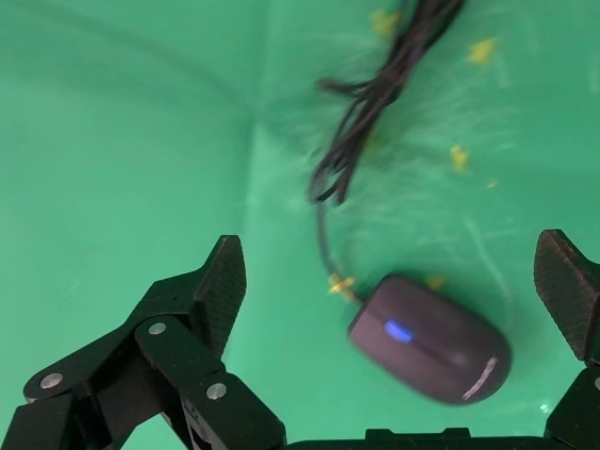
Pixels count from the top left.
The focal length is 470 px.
1. What distance separates the surface at x=236, y=398 from the surface at x=418, y=144? (in millimeters) No need to be exact.
210 mm
2. What distance separates the surface at x=90, y=151 from the surface at x=76, y=269? (in millimeters) No need to be exact.
70 mm
3. What distance separates the surface at x=428, y=331 from the surface at x=52, y=94? (in millimeters) No need to be exact.
246 mm
4. Let me know the depth of the surface at x=105, y=101. (in millimeters) No need to be exact.
253 mm
5. Distance of the surface at x=418, y=144 from the lens? (in millimeters) No need to be exact.
261 mm
6. How far back from the lens is the surface at x=90, y=151? (in millimeters) No need to be exact.
261 mm
